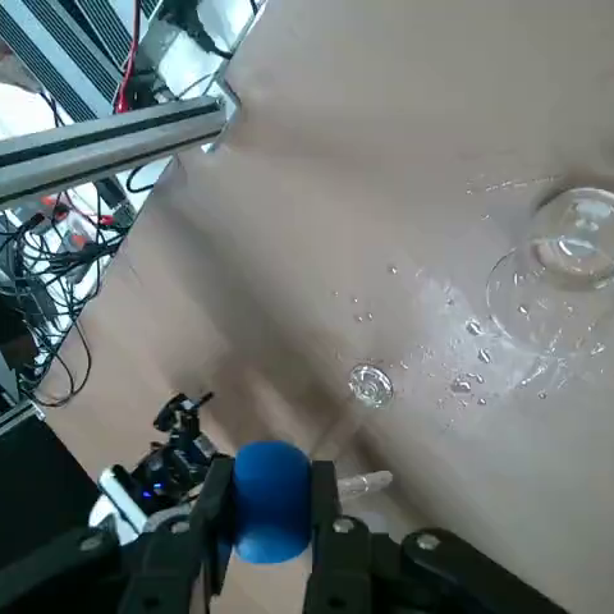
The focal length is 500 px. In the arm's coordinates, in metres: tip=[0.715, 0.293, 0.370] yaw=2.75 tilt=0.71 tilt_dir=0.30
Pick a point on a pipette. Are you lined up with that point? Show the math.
Pipette: at (273, 499)
Spot straight below the gripper: (532, 183)
Error right in the image ≈ 0.012 m, ignoring height (the point only appears left of the landing spot because of the viewpoint)
Error up in the image ≈ 0.017 m, ignoring height (the point only appears below the landing spot because of the viewpoint)
Image right, in the arm's axes = (cos(yaw), sin(yaw)) = (cos(2.75), sin(2.75)) = (-0.924, 0.382)
Image up, in the arm's axes = (-sin(yaw), cos(yaw)) = (-0.382, -0.924)
Move = error right · image right + error up · image up = 0.012 · (-0.924, 0.382) + 0.017 · (-0.382, -0.924) = (-0.018, -0.011) m
Target = tip + move = (0.715, 0.293) + (-0.018, -0.011) = (0.697, 0.282) m
Distance to move = √((-0.018)² + (-0.011)²) = 0.021 m
Lined up (within 0.02 m)? 0.021 ≥ 0.02, so no
